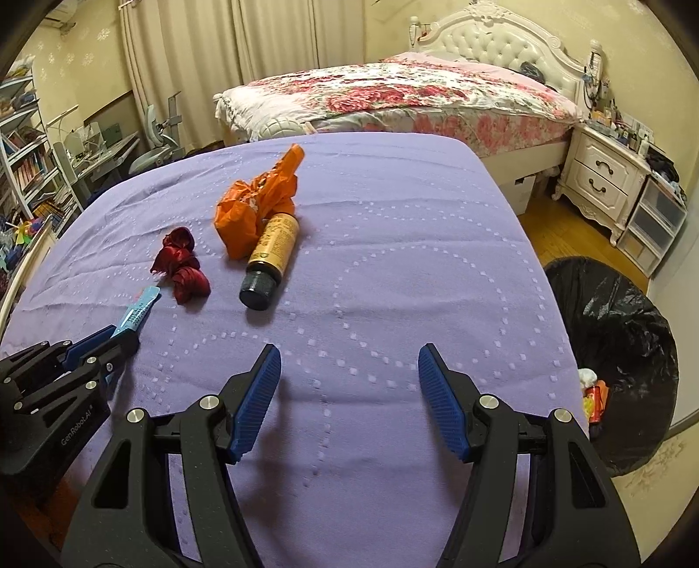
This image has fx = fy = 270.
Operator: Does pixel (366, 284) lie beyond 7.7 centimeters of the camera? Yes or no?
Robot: Yes.
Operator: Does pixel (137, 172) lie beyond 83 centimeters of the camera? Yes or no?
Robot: Yes.
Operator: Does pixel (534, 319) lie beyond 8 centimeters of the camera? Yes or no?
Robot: Yes.
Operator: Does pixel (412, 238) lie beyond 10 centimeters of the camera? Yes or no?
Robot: Yes.
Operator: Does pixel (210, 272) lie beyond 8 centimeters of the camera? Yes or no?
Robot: Yes.
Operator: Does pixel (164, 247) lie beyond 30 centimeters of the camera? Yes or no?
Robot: No.
